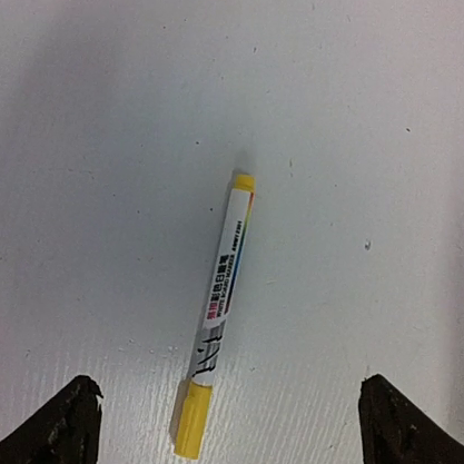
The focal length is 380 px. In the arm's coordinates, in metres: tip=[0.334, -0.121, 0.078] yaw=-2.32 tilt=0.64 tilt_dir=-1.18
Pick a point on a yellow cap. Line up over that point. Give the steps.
Yellow cap: pixel (189, 438)
Spot straight below the gripper: (182, 333)
Error right in the image: about 0.002 m
Error up in the image: about -0.055 m
Image right, in the arm's axes = (cos(yaw), sin(yaw)) = (cos(-2.32), sin(-2.32)) = (-0.681, -0.732)
Image up, in the arm's axes = (-sin(yaw), cos(yaw)) = (0.732, -0.681)
Move = error right * image right + error up * image up = 0.002 * (-0.681, -0.732) + (-0.055) * (0.732, -0.681) = (-0.042, 0.036) m
New position = tip + move = (0.334, -0.121) + (-0.042, 0.036) = (0.292, -0.085) m
Distance to move = sqrt((-0.042)^2 + 0.036^2) = 0.055 m
Already lined up (within 0.02 m)? 0.055 >= 0.02, so no
